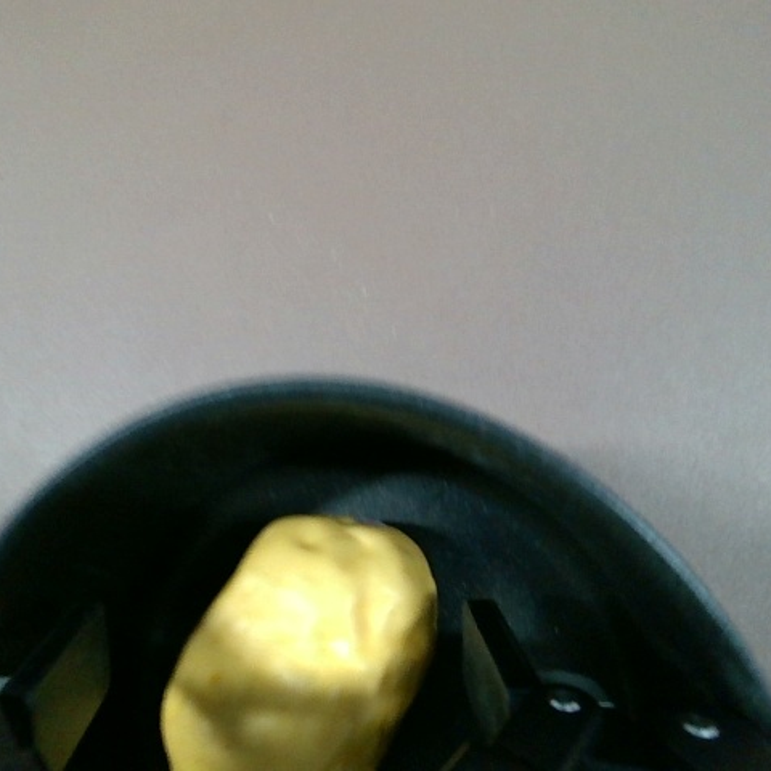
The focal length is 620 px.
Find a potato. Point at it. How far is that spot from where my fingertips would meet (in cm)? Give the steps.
Where the fingertips would meet: at (285, 614), depth ~ 16.4 cm
Potato: at (299, 651), depth ~ 15.0 cm
Ahead = object depth - fingertip depth = 15.0 - 16.4 = -1.4 cm
Right of the fingertips ~ 0.4 cm
Down from the fingertips ~ 0.4 cm
Straight-line distance = sqrt(ahead**2 + right**2 + down**2) = sqrt((-1.4)**2 + 0.4**2 + 0.4**2) = 1.5 cm
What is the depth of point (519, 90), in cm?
21.8
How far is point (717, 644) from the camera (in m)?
0.105
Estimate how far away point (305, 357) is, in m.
0.219
